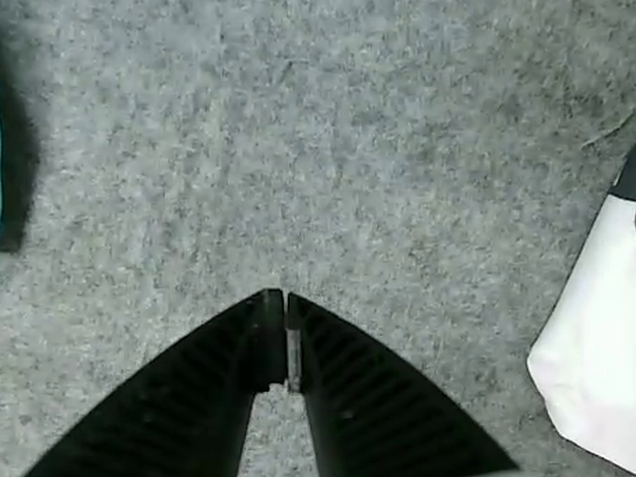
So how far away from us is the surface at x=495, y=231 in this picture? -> About 23.2 cm.
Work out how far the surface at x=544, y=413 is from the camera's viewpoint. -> About 25.3 cm.
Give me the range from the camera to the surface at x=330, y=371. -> About 10.9 cm.
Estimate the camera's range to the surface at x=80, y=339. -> About 24.2 cm.
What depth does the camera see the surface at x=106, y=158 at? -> About 22.2 cm.
